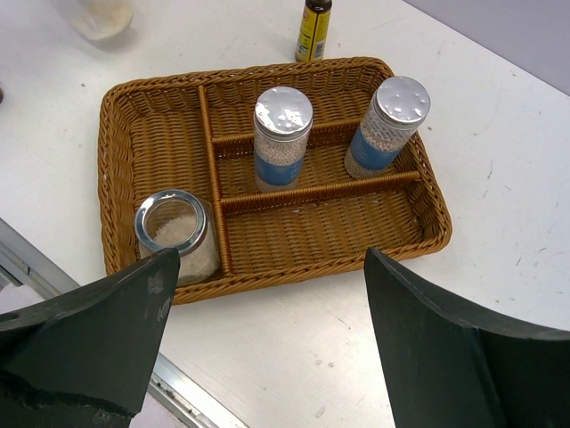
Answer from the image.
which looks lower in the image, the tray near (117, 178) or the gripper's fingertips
the gripper's fingertips
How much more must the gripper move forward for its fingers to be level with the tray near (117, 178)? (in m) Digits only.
0.219
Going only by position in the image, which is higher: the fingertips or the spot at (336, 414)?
the fingertips
